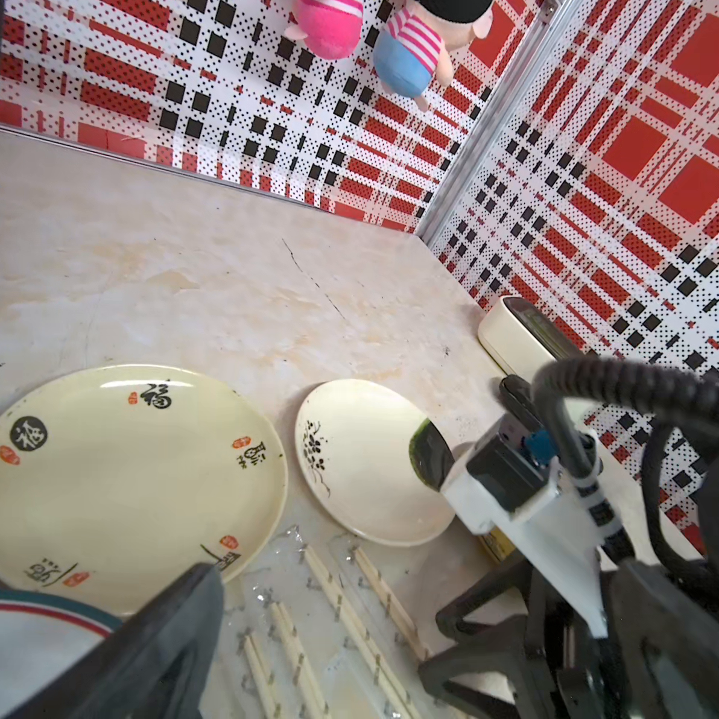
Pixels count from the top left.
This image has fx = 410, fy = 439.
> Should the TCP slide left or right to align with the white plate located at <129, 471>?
Left
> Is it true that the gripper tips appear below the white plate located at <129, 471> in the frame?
Yes
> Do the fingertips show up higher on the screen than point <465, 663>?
Yes
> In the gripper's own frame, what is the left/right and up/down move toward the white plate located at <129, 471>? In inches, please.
Left by 6.5 inches, then down by 3.0 inches
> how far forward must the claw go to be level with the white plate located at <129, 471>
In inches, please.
About 4.7 inches
